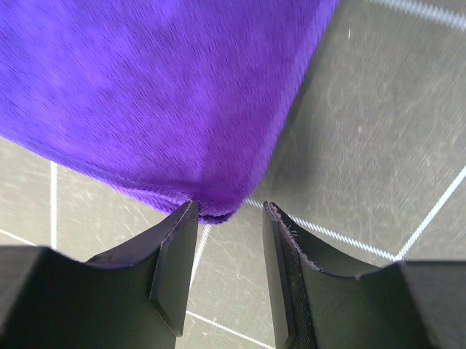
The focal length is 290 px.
Tell me how much farther the gripper must advance to line up with the purple towel located at column 161, row 98.
Approximately 3.7 cm.

Looking at the gripper, is the purple towel located at column 161, row 98 off to its left or its right?
Left.

